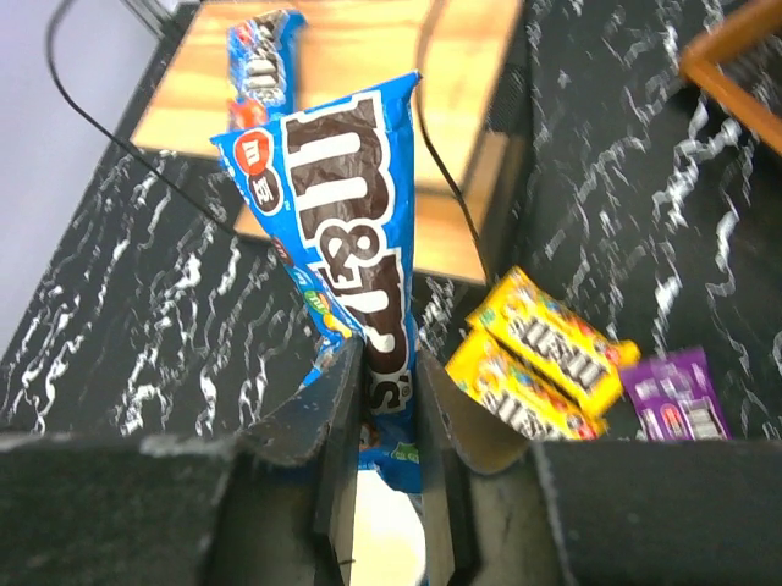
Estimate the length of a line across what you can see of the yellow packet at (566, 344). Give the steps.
Real size ≈ 12.6 cm
Edges: (495, 289), (621, 387)
Size in pixels = √((621 − 495)² + (387 − 289)²) = 160 px
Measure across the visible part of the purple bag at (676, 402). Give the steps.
Real size ≈ 5.6 cm
Edges: (638, 414), (713, 391)
Size in pixels = √((713 − 638)² + (414 − 391)²) = 78 px
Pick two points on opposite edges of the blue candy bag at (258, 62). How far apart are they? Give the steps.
Real size ≈ 5.2 cm
Edges: (228, 60), (297, 66)
Size in pixels = √((297 − 228)² + (66 − 60)²) = 69 px
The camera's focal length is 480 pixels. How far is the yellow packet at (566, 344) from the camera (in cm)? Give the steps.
Distance from the camera = focal length × real size ÷ size in pixels = 480 × 12.6 ÷ 160 = 37.8 cm
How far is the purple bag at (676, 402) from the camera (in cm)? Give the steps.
Distance from the camera = focal length × real size ÷ size in pixels = 480 × 5.6 ÷ 78 = 34.5 cm
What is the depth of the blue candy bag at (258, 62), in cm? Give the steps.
Distance from the camera = focal length × real size ÷ size in pixels = 480 × 5.2 ÷ 69 = 36.2 cm
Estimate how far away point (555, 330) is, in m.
0.380
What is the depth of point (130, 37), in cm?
72.9
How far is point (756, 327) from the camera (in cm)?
36.0
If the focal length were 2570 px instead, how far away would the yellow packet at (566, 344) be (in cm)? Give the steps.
Distance from the camera = focal length × real size ÷ size in pixels = 2570 × 12.6 ÷ 160 = 202.4 cm
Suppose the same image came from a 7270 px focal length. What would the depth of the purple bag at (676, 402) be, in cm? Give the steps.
Distance from the camera = focal length × real size ÷ size in pixels = 7270 × 5.6 ÷ 78 = 521.9 cm
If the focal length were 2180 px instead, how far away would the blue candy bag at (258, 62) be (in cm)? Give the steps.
Distance from the camera = focal length × real size ÷ size in pixels = 2180 × 5.2 ÷ 69 = 164.3 cm
